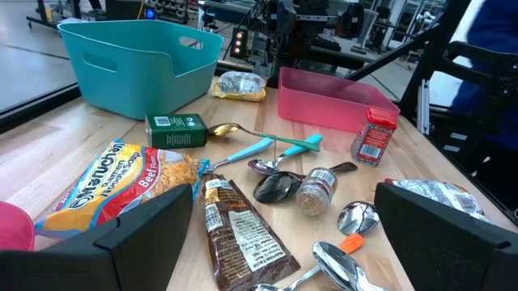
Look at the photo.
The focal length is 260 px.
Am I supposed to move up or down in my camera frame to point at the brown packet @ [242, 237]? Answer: down
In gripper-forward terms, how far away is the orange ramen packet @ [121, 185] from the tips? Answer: 0.120 m
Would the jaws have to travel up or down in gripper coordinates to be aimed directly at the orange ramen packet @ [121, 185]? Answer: down
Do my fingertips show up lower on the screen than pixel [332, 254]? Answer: no
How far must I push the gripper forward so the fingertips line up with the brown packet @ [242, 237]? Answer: 0.115 m
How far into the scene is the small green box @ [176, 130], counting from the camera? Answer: 0.370 m
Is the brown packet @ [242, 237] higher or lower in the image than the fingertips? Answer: lower
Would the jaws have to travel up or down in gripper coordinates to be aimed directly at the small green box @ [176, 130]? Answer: down
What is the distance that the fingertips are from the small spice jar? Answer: 0.202 m
